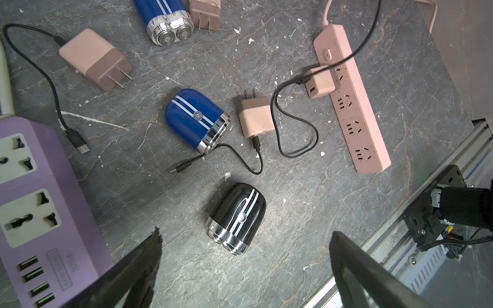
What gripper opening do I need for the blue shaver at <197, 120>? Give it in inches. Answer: About 2.6 in.
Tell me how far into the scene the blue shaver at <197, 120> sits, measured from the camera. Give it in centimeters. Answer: About 19.3 cm.
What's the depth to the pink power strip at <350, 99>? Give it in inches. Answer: About 10.7 in.
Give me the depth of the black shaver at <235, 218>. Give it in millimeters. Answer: About 189 mm.
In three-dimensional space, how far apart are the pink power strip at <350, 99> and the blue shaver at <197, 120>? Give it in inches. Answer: About 9.3 in.
